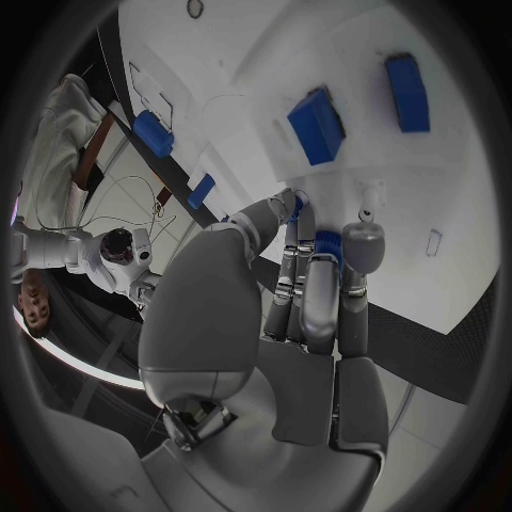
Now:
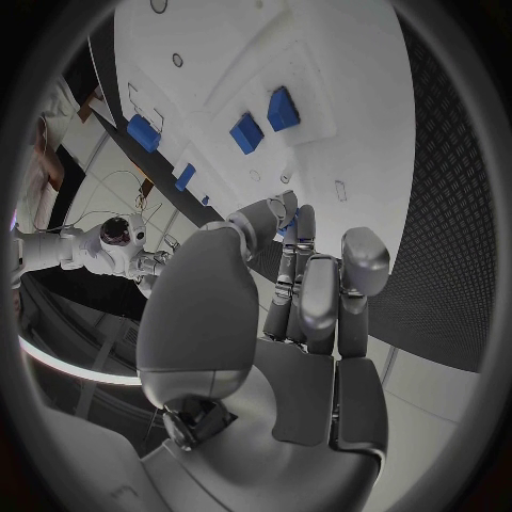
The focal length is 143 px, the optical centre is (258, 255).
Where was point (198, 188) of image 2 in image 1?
[218, 205]
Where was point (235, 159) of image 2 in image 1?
[275, 173]
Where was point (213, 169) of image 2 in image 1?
[240, 183]
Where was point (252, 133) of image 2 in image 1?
[329, 129]
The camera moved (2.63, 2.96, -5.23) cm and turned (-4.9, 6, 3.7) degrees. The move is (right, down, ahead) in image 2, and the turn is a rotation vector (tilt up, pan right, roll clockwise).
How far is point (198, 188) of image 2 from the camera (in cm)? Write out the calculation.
Same point in image 1: (218, 205)
Lens distortion: too large to triangulate
Depth ≈ 25.8 cm
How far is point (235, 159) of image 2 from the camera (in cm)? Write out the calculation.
Same point in image 1: (275, 173)
Lens distortion: too large to triangulate
Depth ≈ 15.4 cm
